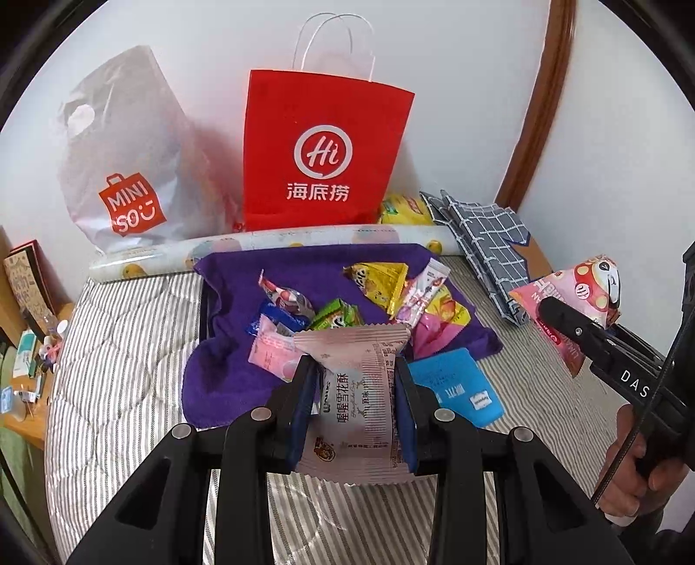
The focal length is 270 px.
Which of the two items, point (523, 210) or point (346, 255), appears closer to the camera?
point (346, 255)

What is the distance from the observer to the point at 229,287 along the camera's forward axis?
0.324 meters

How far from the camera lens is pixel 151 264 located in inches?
11.47

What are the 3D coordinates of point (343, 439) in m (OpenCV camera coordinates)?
(-0.004, 0.058, 0.098)

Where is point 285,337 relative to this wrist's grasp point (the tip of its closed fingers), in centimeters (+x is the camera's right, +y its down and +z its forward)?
(-6.4, 0.4, 11.4)

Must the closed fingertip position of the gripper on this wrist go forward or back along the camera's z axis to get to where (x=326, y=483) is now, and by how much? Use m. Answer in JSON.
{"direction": "forward", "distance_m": 0.061}

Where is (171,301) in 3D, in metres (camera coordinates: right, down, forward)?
(-0.238, 0.007, 0.293)

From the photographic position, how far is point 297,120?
293 mm

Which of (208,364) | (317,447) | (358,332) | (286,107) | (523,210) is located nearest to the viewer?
(317,447)

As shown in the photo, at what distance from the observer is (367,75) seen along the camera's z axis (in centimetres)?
36.7

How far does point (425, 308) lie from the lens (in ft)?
0.939

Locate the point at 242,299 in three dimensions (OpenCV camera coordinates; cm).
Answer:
(-13.8, 0.4, 31.3)

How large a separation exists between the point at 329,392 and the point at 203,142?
1.538 ft

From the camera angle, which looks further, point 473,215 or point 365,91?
point 473,215

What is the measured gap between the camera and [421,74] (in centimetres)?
38.3

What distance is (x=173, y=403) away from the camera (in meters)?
0.208

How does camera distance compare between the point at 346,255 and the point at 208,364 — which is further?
the point at 346,255

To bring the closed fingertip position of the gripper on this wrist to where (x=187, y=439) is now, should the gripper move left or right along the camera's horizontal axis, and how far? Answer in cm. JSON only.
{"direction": "left", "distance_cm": 4.9}

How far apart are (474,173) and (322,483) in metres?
0.721

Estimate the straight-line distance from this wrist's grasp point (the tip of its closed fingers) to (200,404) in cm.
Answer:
15.5

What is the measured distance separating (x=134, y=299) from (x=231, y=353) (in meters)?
0.183

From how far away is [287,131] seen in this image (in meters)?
0.301

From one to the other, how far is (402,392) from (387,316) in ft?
0.824

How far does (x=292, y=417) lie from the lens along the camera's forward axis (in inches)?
3.00

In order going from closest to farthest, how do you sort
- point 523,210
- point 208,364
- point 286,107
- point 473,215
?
1. point 208,364
2. point 286,107
3. point 473,215
4. point 523,210
